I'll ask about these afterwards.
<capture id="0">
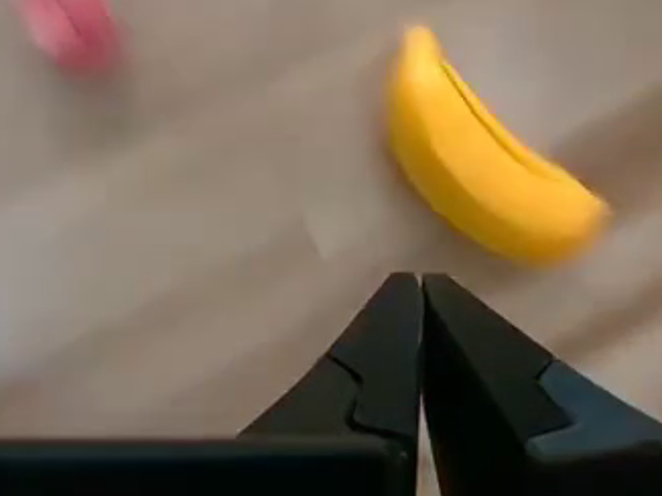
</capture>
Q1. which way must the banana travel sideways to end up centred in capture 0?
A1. left

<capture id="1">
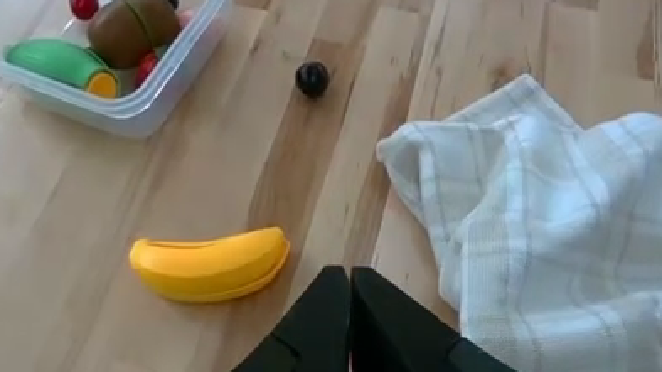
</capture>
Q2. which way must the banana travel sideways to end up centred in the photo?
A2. right

